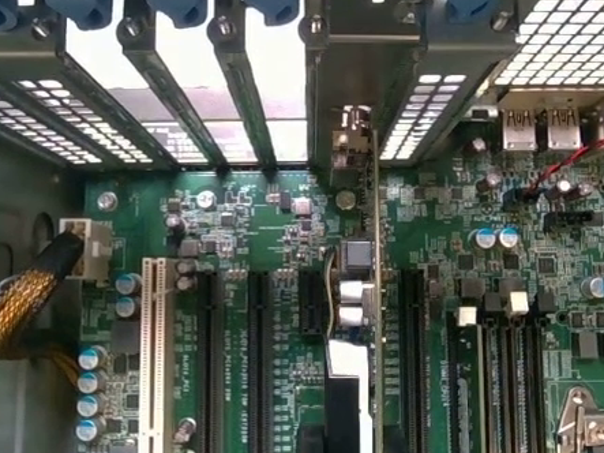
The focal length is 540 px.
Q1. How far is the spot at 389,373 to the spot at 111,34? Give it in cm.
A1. 15.8

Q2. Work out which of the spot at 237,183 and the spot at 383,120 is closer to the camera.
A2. spot at 383,120

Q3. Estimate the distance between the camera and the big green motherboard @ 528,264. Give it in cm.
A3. 22.1

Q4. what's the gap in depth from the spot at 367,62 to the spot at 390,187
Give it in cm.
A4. 9.6

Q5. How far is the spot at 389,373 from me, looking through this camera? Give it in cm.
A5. 21.5

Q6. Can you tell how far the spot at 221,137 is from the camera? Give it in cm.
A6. 19.3

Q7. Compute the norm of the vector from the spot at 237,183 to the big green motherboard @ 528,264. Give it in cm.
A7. 12.6

